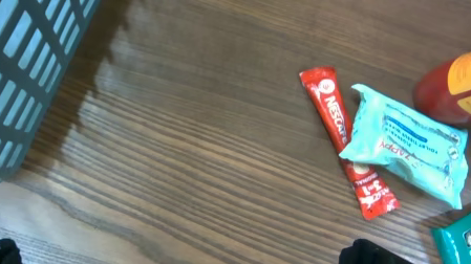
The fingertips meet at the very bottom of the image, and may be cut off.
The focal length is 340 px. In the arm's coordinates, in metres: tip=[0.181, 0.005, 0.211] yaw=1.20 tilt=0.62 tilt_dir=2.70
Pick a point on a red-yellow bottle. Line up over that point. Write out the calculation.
Red-yellow bottle: at (469, 90)
Spot straight below the gripper: (173, 211)
Gap right in the picture: about 0.246 m
Gap up in the picture: about 0.105 m
Picture right, in the arm's axes = (cos(yaw), sin(yaw)) = (cos(1.20), sin(1.20)) = (0.362, 0.932)
Picture up, in the arm's axes = (-sin(yaw), cos(yaw)) = (-0.932, 0.362)
Move = gap right * picture right + gap up * picture up = 0.246 * (0.362, 0.932) + 0.105 * (-0.932, 0.362) = (-0.009, 0.267) m
Goal = tip + move = (0.181, 0.005) + (-0.009, 0.267) = (0.172, 0.272) m
Length of the move = sqrt((-0.009)^2 + 0.267^2) = 0.267 m
Lined up before the move (within 0.02 m)? 0.267 >= 0.02, so no
